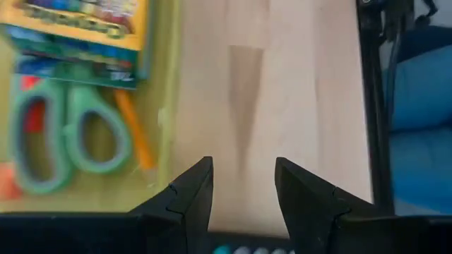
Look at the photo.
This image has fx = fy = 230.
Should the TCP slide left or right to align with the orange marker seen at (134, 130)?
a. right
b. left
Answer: b.
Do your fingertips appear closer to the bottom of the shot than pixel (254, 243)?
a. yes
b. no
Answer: b.
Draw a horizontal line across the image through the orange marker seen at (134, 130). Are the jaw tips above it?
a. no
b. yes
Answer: a.
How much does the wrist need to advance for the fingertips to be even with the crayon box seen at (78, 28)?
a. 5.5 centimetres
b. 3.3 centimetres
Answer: a.
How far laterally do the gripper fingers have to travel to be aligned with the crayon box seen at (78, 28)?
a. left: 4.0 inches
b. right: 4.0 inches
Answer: a.
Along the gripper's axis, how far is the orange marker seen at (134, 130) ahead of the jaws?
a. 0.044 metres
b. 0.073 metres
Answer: b.
